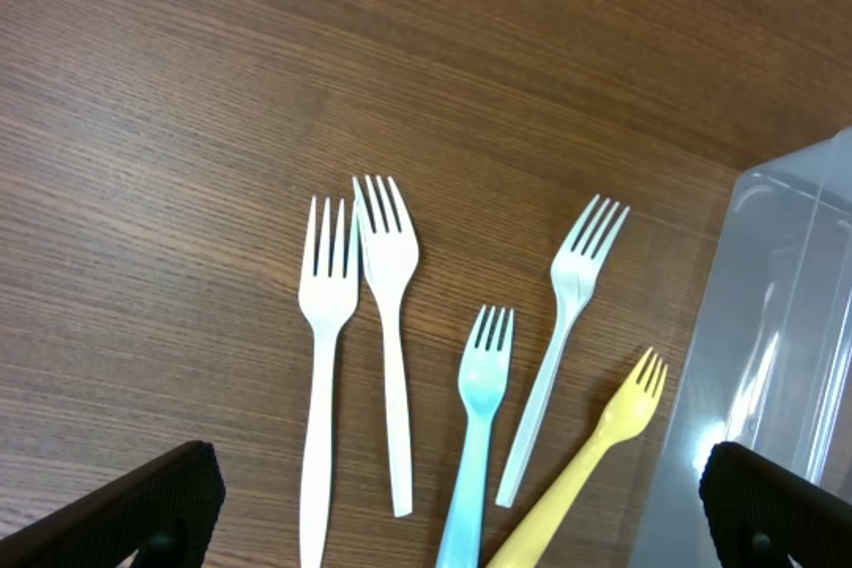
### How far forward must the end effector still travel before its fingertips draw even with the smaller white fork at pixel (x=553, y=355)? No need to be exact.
Something like 15 cm.

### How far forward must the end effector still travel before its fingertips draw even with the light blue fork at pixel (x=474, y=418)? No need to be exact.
Something like 13 cm.

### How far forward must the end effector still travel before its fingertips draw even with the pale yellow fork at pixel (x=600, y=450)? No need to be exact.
Something like 14 cm.

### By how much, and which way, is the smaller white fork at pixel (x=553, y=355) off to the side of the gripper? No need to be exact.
5 cm to the right, roughly.

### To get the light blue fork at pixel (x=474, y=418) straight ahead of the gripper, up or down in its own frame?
In the end effector's frame, pointing straight at the light blue fork at pixel (x=474, y=418) requires the gripper to move down.

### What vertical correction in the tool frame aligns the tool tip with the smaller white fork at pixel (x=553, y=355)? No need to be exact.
The gripper should go 8 cm down.

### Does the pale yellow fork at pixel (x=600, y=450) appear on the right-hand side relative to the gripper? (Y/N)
Y

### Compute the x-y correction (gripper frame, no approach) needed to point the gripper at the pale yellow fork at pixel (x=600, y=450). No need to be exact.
Go 7 cm to the right and 13 cm down.

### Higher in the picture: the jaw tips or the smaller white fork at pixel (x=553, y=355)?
The smaller white fork at pixel (x=553, y=355) is higher in the picture.

